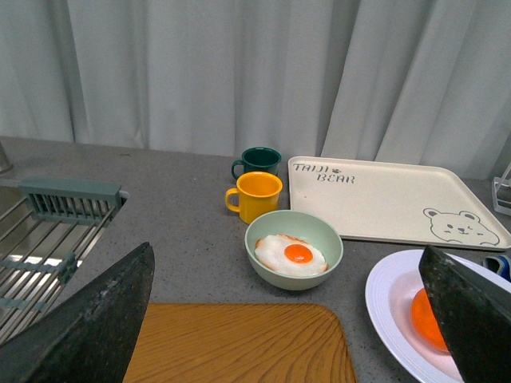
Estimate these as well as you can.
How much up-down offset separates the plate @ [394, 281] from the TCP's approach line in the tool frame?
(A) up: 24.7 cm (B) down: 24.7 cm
(B) down: 24.7 cm
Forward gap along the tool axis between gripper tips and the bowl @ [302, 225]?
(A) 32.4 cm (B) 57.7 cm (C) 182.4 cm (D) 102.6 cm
(A) 32.4 cm
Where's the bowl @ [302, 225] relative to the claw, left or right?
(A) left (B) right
(B) right
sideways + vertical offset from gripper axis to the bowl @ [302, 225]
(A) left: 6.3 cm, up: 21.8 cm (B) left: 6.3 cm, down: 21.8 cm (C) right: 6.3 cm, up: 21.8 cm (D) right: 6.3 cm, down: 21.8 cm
(D) right: 6.3 cm, down: 21.8 cm
